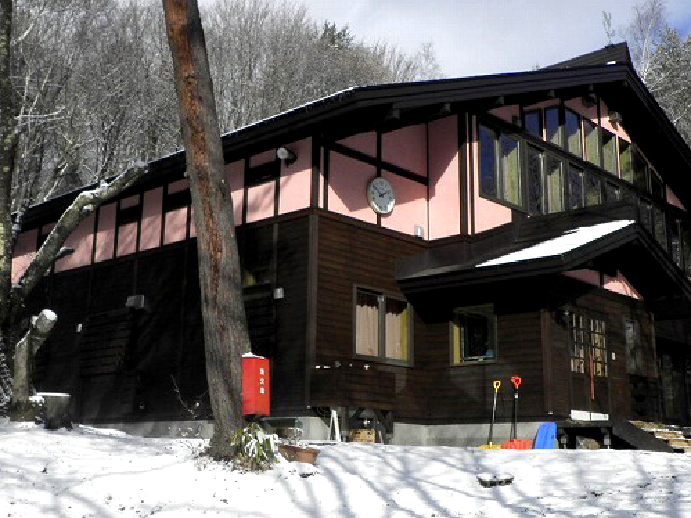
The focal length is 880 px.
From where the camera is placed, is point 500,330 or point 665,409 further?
point 665,409

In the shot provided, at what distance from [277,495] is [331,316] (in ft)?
18.9

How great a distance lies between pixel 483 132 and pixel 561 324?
379cm

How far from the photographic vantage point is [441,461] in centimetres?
1050

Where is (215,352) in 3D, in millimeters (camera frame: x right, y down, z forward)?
(-1381, 987, 9369)

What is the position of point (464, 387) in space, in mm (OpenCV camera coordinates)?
(1992, 2136, 14876)

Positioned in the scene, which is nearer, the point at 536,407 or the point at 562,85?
the point at 536,407

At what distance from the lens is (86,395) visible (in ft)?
57.7

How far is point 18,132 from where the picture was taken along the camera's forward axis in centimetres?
1255

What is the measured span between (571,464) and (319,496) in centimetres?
318

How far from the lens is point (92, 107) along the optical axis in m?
26.3

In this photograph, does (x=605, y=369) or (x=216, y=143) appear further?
(x=605, y=369)

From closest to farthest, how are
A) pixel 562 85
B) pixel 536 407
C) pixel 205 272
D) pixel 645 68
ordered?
pixel 205 272
pixel 536 407
pixel 562 85
pixel 645 68

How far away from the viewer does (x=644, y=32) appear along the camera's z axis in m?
30.3

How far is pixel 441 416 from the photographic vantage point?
594 inches

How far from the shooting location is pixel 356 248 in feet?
48.5

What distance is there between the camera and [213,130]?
9.77m

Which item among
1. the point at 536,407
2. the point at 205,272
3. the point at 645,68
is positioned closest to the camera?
the point at 205,272

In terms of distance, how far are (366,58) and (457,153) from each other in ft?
64.9

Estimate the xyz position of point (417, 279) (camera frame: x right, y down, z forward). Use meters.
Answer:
(1.23, 0.34, 15.13)

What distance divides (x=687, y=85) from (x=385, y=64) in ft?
37.8

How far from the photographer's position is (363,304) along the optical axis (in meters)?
14.9

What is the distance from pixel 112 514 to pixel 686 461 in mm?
6763
